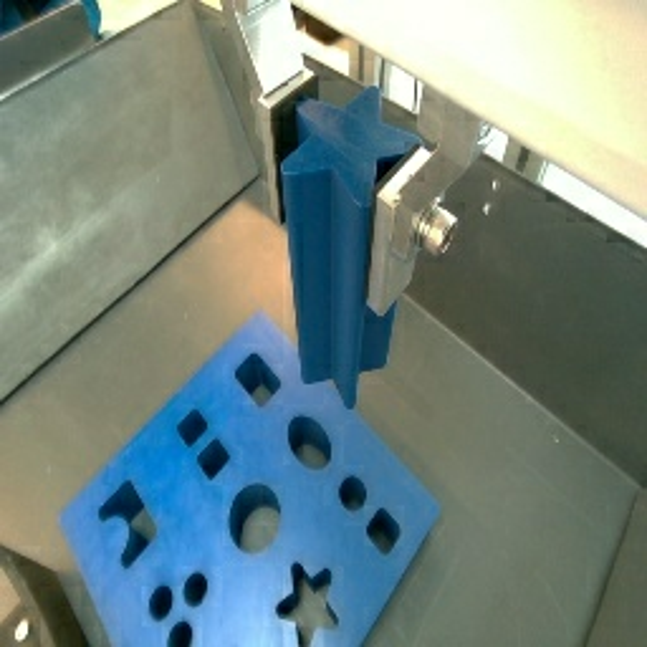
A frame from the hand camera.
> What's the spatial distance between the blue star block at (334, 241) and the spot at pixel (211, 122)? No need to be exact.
approximately 49 centimetres
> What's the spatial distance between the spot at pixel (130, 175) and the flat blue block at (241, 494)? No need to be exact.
approximately 34 centimetres
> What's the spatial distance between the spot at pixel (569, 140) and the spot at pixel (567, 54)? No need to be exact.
approximately 1 centimetre
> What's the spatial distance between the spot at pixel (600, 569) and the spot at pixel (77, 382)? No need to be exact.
approximately 54 centimetres
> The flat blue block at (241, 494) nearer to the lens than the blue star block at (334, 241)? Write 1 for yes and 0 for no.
0
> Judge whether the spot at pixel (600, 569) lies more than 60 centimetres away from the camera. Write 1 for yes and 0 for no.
0
